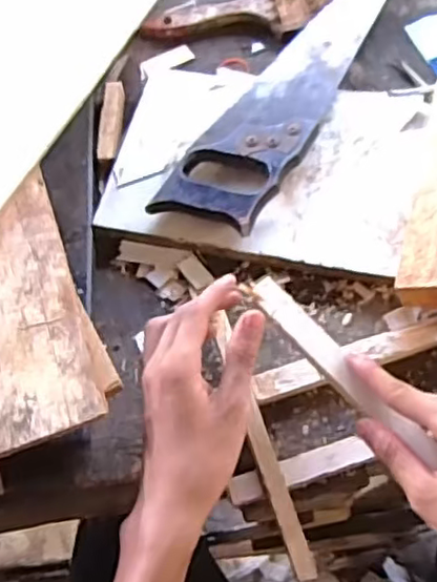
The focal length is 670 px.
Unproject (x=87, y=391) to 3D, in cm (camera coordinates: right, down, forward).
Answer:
(-8.1, 6.2, 43.0)

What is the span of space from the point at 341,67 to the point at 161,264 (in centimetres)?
26.5

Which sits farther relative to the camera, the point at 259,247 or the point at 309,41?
the point at 309,41

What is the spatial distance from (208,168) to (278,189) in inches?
2.84

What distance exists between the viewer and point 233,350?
432 millimetres

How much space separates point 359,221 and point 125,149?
0.226 metres

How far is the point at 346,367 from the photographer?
448 mm

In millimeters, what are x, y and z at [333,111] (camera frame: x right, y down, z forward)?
(111, -173, 626)

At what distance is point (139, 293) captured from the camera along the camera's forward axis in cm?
58.3

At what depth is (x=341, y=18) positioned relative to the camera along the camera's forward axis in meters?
0.677

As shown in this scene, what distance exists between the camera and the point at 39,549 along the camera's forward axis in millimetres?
1135

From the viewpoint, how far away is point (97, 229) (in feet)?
1.962

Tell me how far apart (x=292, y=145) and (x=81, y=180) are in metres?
0.197

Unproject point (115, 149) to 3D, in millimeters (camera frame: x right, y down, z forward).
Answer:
(-97, -135, 634)

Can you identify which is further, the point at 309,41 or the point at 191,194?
the point at 309,41

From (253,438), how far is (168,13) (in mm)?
471

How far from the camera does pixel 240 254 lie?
0.571 metres

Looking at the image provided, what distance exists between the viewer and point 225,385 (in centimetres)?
42.5

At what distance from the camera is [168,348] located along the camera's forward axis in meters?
0.435

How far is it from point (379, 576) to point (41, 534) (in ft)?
1.833
